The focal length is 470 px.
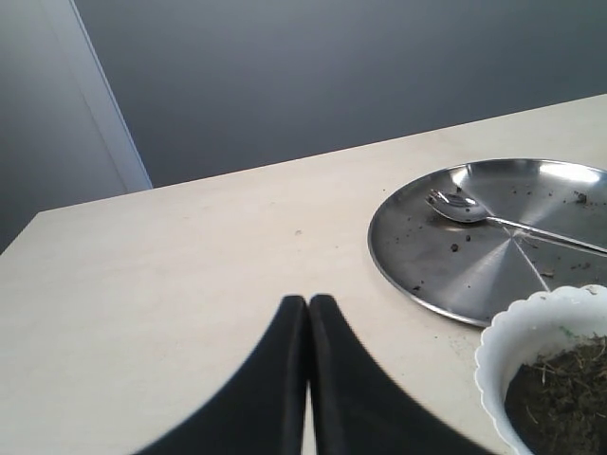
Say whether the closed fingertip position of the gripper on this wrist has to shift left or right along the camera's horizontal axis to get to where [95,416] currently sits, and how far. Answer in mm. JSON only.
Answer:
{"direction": "left", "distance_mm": 164}

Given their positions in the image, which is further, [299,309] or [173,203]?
[173,203]

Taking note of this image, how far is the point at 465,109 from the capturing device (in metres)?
1.076

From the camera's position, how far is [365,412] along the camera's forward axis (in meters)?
0.068

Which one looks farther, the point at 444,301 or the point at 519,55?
the point at 519,55

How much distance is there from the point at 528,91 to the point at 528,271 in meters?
0.784

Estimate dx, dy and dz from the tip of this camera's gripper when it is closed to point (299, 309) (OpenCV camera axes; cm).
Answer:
(-0.2, -0.8, -1.0)

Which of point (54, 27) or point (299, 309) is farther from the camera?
point (54, 27)

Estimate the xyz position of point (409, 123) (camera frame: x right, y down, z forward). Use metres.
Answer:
(0.250, -0.193, 1.088)

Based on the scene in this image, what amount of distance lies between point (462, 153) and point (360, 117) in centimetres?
45.0

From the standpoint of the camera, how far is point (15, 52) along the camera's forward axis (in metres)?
0.944

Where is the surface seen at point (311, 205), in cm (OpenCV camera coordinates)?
(1.3, -0.2, 59.5)

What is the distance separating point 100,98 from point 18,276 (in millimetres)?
531

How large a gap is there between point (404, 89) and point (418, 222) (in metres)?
0.616

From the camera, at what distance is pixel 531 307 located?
304mm

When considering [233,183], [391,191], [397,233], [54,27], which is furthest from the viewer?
[54,27]

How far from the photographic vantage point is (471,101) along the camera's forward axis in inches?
41.99

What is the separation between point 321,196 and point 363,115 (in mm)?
512

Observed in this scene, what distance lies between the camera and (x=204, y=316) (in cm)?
44.7

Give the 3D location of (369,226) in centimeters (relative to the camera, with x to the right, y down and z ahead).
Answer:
(7.5, 2.2, 51.9)

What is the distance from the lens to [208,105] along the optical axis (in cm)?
103.1

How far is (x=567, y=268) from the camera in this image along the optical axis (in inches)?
15.87

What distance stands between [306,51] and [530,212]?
0.640m

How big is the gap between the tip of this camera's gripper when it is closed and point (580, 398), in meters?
0.236

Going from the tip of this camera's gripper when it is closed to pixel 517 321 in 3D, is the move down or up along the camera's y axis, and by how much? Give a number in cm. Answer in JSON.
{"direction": "down", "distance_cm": 4.1}

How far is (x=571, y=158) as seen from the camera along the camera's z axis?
57.8cm

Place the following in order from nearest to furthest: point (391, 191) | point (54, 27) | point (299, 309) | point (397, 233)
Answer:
point (299, 309) < point (397, 233) < point (391, 191) < point (54, 27)
